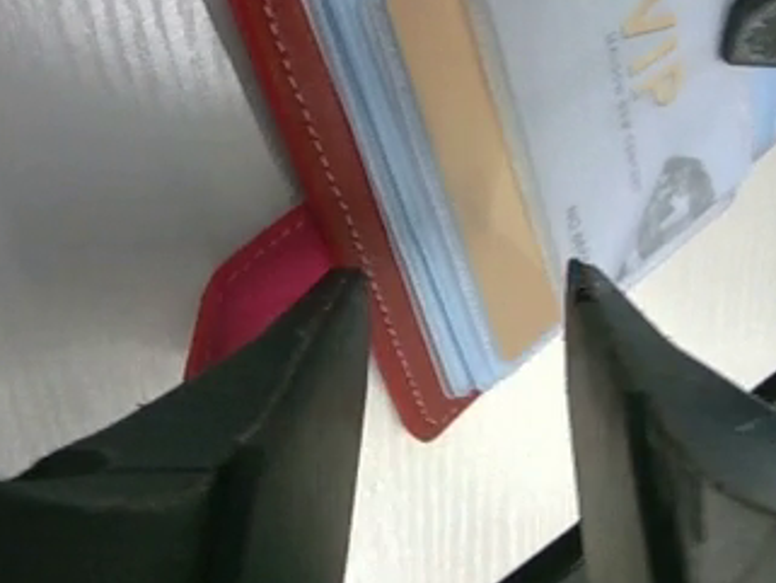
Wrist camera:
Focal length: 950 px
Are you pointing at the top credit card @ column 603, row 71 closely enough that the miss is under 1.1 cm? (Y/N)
N
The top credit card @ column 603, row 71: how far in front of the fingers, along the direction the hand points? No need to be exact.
4 cm
